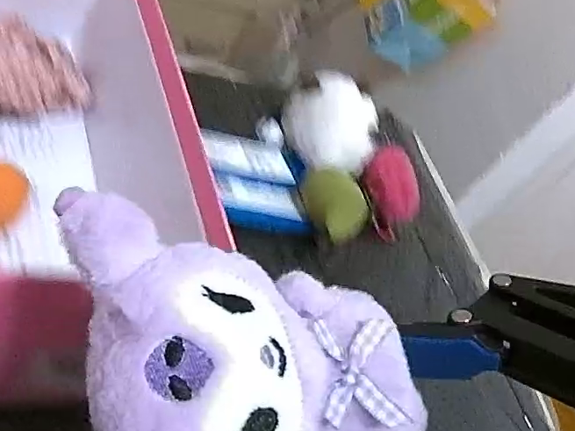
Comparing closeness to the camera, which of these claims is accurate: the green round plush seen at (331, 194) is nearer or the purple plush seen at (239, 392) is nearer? the purple plush is nearer
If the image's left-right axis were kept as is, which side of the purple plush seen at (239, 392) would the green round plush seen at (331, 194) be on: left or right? right
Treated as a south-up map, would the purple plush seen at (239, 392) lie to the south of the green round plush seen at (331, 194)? no
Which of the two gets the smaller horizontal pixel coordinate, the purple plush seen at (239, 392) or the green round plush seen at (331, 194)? the purple plush
